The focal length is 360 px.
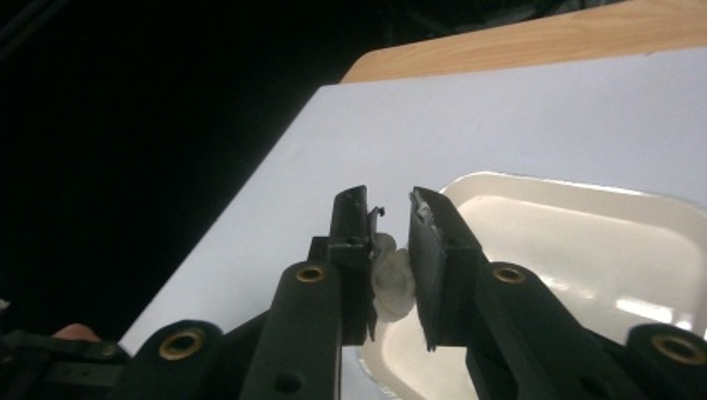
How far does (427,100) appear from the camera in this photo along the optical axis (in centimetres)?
36.9

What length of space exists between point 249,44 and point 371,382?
1039 mm

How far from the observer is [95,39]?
2.738 ft

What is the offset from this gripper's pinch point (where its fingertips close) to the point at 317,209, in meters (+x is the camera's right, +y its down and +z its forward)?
(-0.044, 0.003, 0.255)

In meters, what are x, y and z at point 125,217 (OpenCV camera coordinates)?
(-0.577, 0.046, 0.915)

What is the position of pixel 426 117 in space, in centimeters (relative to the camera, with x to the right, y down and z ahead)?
(7.1, -8.0, 35.3)

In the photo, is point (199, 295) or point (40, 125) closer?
point (199, 295)

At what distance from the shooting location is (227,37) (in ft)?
3.284

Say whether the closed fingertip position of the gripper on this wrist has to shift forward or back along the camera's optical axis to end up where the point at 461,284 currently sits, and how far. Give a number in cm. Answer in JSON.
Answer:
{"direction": "back", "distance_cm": 3.7}

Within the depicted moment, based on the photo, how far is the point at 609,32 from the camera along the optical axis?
1.011 feet

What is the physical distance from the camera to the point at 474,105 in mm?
323

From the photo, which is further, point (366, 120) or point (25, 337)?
point (366, 120)

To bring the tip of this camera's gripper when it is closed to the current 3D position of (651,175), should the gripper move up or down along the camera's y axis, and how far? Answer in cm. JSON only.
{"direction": "up", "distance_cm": 2.0}

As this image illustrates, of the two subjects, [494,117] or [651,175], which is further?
[494,117]

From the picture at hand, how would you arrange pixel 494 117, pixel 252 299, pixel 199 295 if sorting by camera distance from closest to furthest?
1. pixel 494 117
2. pixel 252 299
3. pixel 199 295

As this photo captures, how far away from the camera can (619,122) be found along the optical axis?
0.231 meters

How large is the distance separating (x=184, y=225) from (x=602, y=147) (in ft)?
3.290

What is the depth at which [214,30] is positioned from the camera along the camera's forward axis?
3.212 feet

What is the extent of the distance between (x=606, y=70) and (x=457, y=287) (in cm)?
27.0

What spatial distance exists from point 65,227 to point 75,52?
405 mm

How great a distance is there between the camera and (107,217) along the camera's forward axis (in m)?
0.893

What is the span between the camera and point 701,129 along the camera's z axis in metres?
0.200

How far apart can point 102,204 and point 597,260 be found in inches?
40.01

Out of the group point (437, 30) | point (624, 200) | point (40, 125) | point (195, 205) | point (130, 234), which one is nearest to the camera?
point (624, 200)

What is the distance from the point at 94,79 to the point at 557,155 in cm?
98.7

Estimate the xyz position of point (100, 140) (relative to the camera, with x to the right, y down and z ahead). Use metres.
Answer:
(-0.603, -0.141, 0.861)

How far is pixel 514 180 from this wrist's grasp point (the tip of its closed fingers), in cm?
15.2
